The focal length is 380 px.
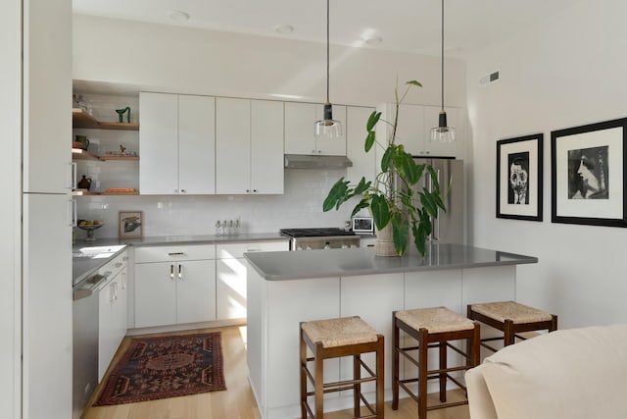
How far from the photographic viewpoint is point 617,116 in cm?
307

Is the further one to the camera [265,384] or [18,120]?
[265,384]

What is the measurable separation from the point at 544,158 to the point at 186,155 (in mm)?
3654

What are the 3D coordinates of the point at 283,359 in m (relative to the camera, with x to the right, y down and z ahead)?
(-0.18, 0.90, 2.29)

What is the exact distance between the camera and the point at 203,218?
4.52m

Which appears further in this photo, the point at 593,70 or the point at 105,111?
the point at 105,111

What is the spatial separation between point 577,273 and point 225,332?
11.1ft

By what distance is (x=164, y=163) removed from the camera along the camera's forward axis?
4.02 m

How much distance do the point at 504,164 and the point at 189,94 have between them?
353 cm

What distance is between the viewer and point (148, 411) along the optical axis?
7.98ft

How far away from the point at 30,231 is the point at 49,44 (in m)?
0.86

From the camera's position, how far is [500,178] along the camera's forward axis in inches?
169

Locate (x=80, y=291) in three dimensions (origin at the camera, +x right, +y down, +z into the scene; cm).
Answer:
(-131, 46, 214)

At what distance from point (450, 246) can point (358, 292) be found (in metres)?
1.12

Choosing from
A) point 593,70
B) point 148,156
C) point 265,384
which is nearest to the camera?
point 265,384

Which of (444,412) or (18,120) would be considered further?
(444,412)

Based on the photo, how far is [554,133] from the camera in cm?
361

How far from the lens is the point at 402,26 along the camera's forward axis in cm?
389

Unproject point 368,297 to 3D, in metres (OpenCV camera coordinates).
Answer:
(0.36, 0.57, 2.47)

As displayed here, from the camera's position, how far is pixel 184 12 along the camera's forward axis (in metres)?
3.57

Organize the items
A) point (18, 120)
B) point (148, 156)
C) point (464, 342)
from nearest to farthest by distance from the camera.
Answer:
point (18, 120) < point (464, 342) < point (148, 156)

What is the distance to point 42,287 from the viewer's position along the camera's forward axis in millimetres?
1699

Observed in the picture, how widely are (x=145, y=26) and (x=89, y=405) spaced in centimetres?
334
